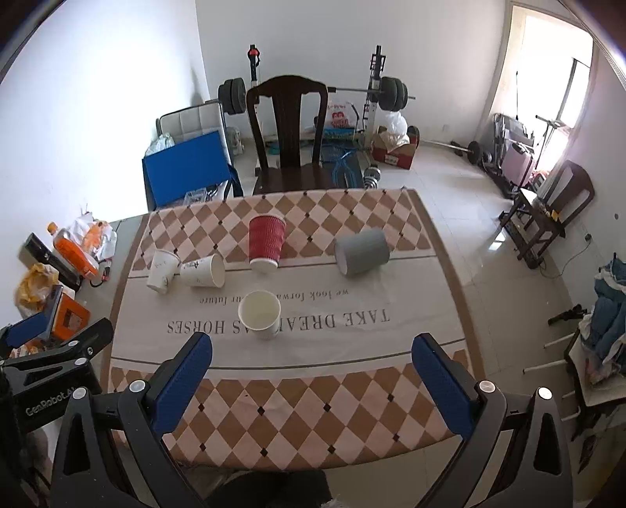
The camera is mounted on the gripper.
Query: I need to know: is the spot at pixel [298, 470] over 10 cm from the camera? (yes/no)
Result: Yes
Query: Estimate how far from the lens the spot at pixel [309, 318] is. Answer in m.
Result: 0.490
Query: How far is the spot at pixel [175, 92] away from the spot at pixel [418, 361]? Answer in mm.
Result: 1901
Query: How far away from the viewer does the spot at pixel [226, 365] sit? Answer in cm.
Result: 43.1
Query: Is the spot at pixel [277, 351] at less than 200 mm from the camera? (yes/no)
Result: No
